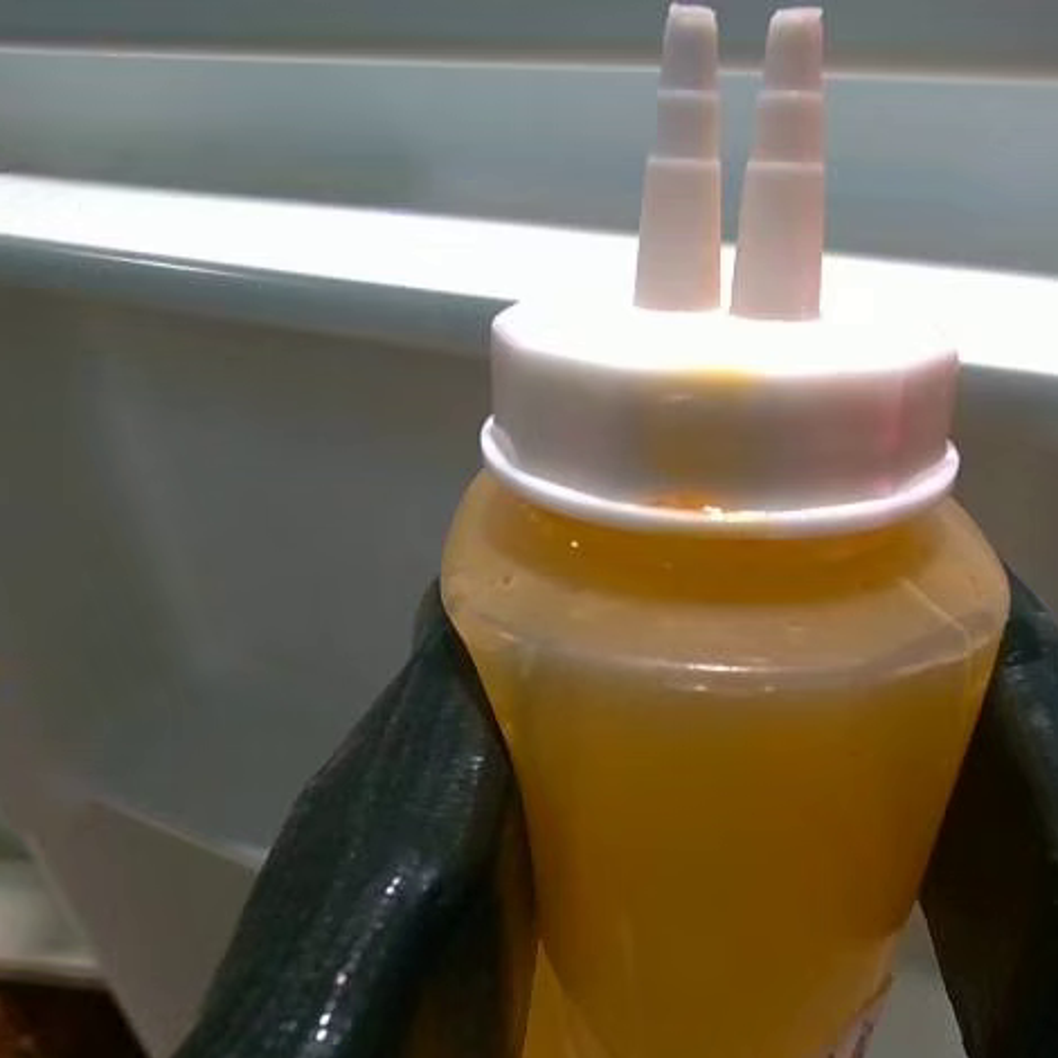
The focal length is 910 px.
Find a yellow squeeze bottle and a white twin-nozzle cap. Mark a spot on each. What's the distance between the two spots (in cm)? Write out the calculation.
Yellow squeeze bottle: pixel (725, 597), depth ≈ 6.1 cm
White twin-nozzle cap: pixel (784, 415), depth ≈ 5.8 cm
Gap across the image ≈ 1.2 cm
Depth gap = 6.1 − 5.8 = 0.3 cm
Distance = √(gap across the image² + depth gap²) = √(1.2² + 0.3²) = 1.2 cm
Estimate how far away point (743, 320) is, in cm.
6.7
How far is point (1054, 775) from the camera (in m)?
0.060
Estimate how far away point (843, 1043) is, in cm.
7.8
